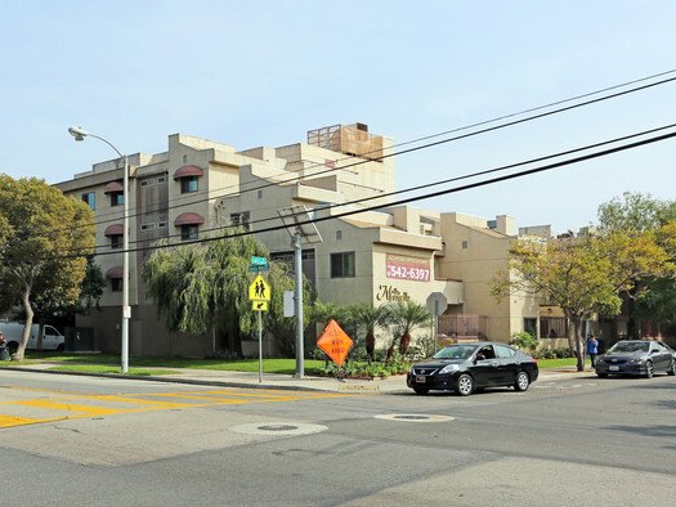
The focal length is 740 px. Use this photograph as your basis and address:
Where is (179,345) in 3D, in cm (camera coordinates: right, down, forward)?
(-958, 556, 4426)

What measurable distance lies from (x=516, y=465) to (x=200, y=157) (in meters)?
37.9

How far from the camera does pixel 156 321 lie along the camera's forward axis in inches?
1809

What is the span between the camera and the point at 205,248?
36023 mm

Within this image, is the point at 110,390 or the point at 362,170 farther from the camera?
the point at 362,170

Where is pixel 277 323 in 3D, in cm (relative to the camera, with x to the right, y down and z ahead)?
(-295, 341, 3575)

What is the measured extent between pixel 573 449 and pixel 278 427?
15.7ft

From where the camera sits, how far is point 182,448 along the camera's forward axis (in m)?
10.4

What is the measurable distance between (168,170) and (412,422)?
36163 mm

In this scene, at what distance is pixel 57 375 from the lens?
31.0 meters

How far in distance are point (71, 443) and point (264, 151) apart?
40307 millimetres

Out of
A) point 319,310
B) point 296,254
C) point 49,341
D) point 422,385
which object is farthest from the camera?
point 49,341

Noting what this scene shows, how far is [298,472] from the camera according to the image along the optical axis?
343 inches

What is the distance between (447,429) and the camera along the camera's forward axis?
12571 millimetres

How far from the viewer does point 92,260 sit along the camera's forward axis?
50214mm

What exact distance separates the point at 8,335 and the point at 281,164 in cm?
2278

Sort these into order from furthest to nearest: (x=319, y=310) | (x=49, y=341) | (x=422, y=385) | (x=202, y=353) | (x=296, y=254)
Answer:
(x=49, y=341) > (x=202, y=353) > (x=319, y=310) > (x=296, y=254) > (x=422, y=385)

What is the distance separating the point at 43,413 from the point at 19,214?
2739 centimetres

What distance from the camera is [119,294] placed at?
166 ft

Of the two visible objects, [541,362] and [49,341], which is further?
[49,341]

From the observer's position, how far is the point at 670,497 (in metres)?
7.56

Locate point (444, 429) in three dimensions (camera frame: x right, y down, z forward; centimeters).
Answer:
(181, 299, 1256)

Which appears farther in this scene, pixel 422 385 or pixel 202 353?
pixel 202 353
